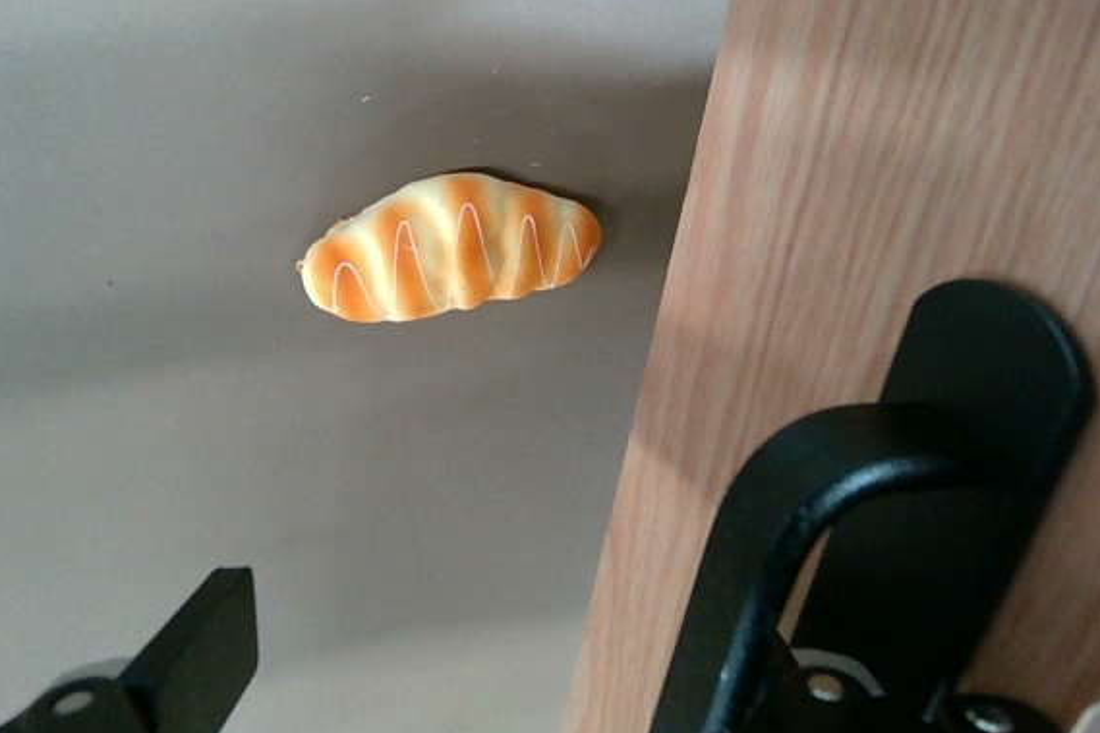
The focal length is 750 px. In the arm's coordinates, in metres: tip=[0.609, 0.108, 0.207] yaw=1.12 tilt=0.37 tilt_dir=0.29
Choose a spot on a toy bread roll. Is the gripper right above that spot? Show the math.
Toy bread roll: pixel (447, 246)
Going straight down, the gripper lands at: (389, 259)
Error right in the picture ≈ 0.025 m
Error up in the picture ≈ 0.003 m
Picture right, in the arm's axes = (cos(yaw), sin(yaw)) = (cos(1.12), sin(1.12)) = (0.436, 0.900)
Picture up, in the arm's axes = (-sin(yaw), cos(yaw)) = (-0.900, 0.436)
Move = error right × picture right + error up × picture up = 0.025 × (0.436, 0.900) + 0.003 × (-0.900, 0.436) = (0.008, 0.024) m
Target = tip + move = (0.609, 0.108) + (0.008, 0.024) = (0.617, 0.132) m
Length of the move = √(0.008² + 0.024²) = 0.025 m
Lined up (within 0.02 m)? 0.025 ≥ 0.02, so no
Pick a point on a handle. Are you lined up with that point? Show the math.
Handle: pixel (832, 505)
Going straight down, the gripper lands at: (389, 259)
Error right in the picture ≈ 0.043 m
Error up in the picture ≈ 0.044 m (as if seen from straight overhead; perspective puts the point's pixel below the landing spot)
Picture right, in the arm's axes = (cos(yaw), sin(yaw)) = (cos(1.12), sin(1.12)) = (0.436, 0.900)
Picture up, in the arm's axes = (-sin(yaw), cos(yaw)) = (-0.900, 0.436)
Move = error right × picture right + error up × picture up = 0.043 × (0.436, 0.900) + 0.044 × (-0.900, 0.436) = (-0.021, 0.058) m
Target = tip + move = (0.609, 0.108) + (-0.021, 0.058) = (0.588, 0.166) m
Length of the move = √((-0.021)² + 0.058²) = 0.062 m
Lined up (within 0.02 m)? 0.062 ≥ 0.02, so no
